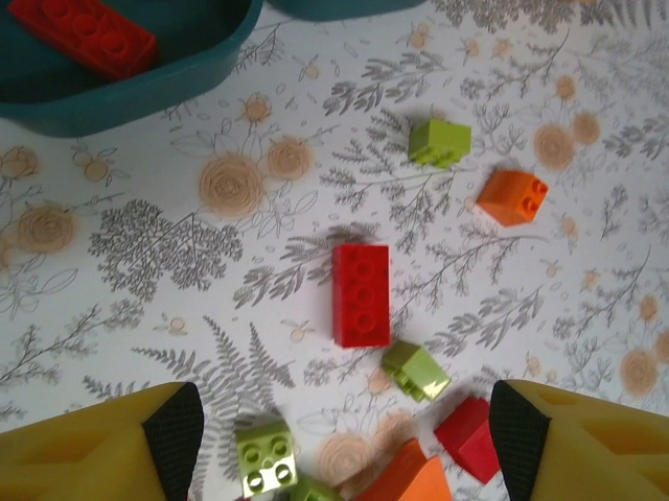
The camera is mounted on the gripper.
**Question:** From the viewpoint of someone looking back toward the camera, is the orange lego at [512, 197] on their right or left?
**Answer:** left

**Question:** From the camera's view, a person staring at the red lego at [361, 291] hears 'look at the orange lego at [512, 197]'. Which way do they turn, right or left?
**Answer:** right

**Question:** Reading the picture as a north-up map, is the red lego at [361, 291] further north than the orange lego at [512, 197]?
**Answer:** no

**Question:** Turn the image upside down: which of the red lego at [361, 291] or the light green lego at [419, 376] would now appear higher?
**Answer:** the light green lego

